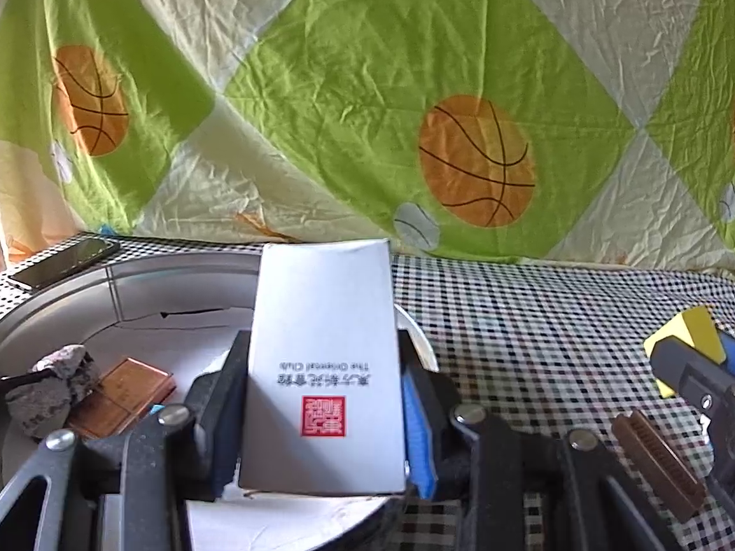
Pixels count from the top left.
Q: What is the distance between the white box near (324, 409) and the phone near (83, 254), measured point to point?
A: Around 0.472 m.
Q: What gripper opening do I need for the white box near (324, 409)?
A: Best guess: 0.039 m.
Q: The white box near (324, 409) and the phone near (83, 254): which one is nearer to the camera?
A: The white box.
